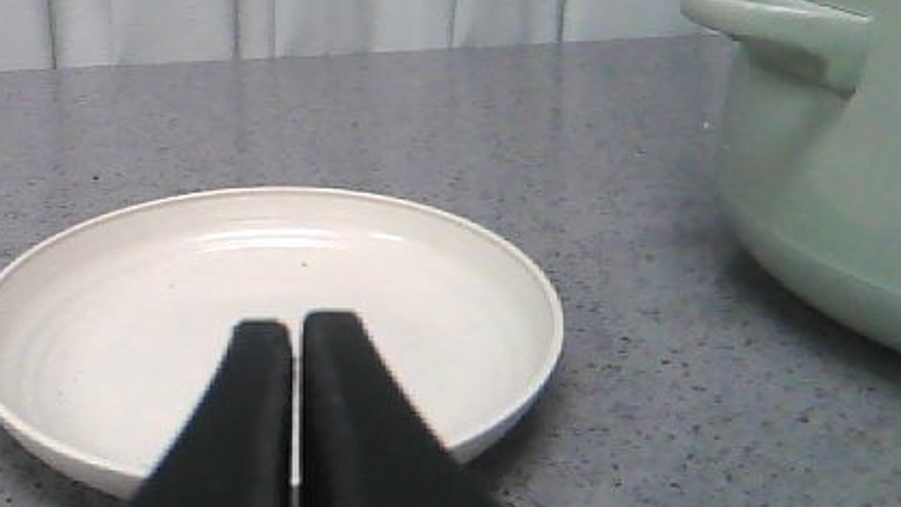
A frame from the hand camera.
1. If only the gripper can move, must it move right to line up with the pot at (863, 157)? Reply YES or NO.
YES.
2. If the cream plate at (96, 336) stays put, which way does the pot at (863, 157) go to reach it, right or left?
Left.
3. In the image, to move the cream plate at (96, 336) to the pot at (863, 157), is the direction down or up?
Up.
